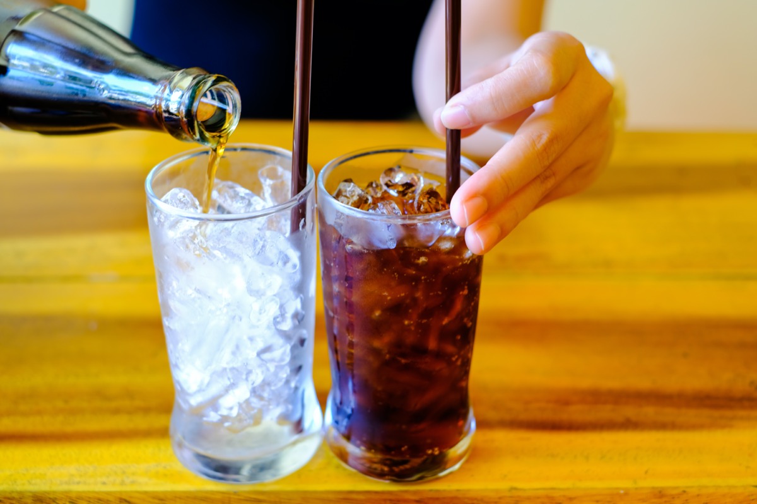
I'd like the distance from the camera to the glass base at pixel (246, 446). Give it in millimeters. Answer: 513 millimeters.
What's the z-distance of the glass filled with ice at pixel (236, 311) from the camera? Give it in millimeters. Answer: 489 millimeters.
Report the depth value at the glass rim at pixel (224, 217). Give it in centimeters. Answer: 46.7 centimeters.
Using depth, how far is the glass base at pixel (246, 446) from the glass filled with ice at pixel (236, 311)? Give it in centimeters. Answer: 6.7 centimeters.
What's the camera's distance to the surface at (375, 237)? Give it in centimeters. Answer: 47.7 centimeters.
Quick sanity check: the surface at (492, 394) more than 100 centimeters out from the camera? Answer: No.
